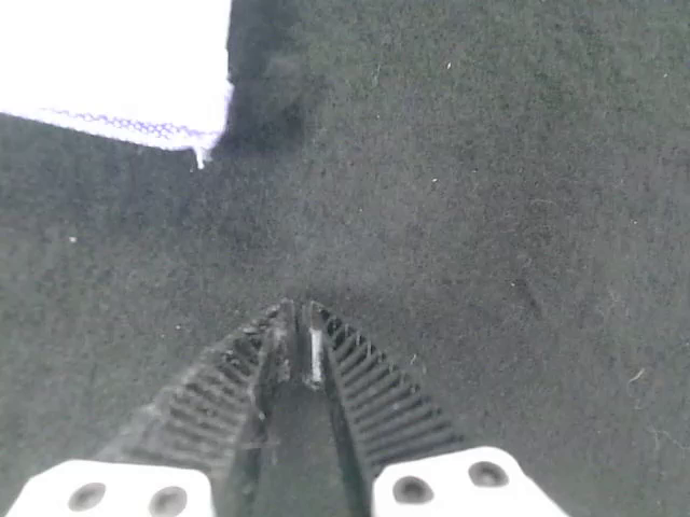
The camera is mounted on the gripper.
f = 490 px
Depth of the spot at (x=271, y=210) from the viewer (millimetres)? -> 152
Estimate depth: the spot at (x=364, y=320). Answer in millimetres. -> 150
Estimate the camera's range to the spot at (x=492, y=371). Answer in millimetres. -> 153
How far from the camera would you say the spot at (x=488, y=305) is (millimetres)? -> 155
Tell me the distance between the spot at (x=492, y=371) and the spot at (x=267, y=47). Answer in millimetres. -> 121
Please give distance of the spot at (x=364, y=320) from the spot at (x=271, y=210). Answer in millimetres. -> 45
